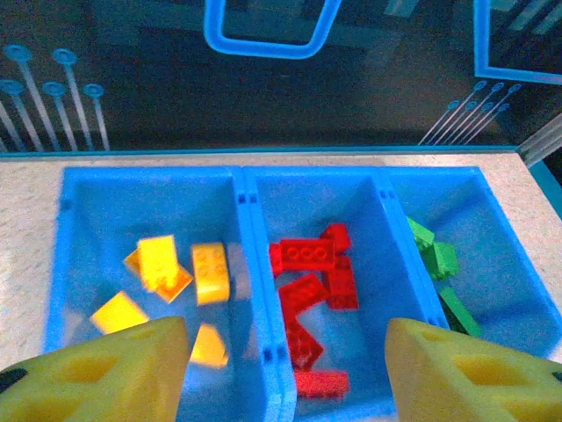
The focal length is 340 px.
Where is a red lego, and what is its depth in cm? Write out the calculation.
Location: (314, 384)
Edge pixels: (321, 371), (321, 397)
Apparent span = 397 − 371 = 26 px
Real span ≈ 2.3 cm
Distance from the camera = focal length × real span / apparent span = 340 × 2.3 / 26 = 30.1 cm
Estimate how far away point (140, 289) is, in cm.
35.1
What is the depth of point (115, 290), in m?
0.344
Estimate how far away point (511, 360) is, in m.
0.066
